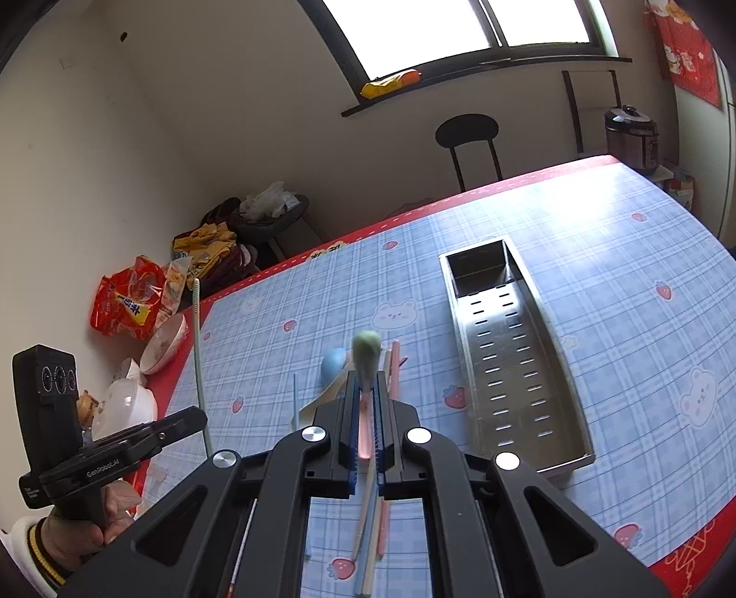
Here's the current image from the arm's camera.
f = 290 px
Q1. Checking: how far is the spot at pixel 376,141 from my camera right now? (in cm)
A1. 107.6 cm.

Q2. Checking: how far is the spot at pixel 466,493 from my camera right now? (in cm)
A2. 5.4 cm.

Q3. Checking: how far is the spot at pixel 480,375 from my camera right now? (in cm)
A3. 26.9 cm.

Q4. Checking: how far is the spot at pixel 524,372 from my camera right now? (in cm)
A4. 24.8 cm.

